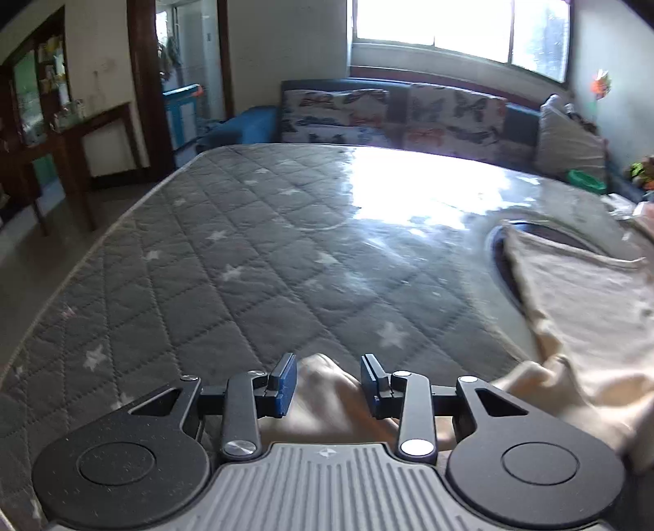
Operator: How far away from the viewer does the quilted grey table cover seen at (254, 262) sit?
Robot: 11.3 inches
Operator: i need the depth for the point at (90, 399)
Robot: 6.7 inches
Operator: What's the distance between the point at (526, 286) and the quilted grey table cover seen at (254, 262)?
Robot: 10.4 inches
